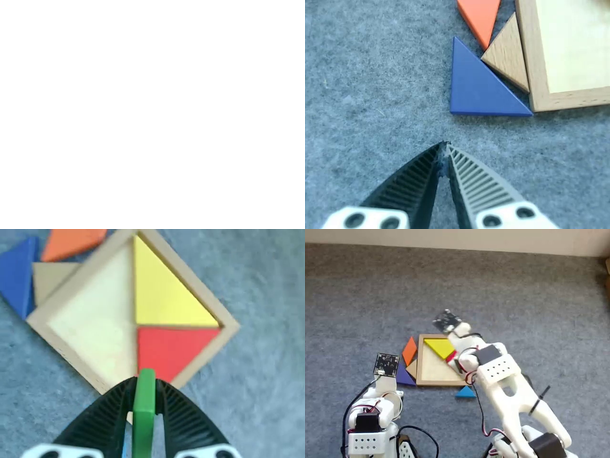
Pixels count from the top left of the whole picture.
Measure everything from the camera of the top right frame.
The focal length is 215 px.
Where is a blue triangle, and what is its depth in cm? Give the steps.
Location: (478, 90)
Edge pixels: (454, 114), (494, 74)
Span in pixels = √((494 - 454)² + (114 - 74)²) = 57 px
Physical span ≈ 3.1 cm
Depth = focal length · physical span / span in pixels = 215 · 3.1 / 57 = 11.7 cm
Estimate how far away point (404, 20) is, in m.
0.14
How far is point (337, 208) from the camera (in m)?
0.14
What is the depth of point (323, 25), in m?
0.14
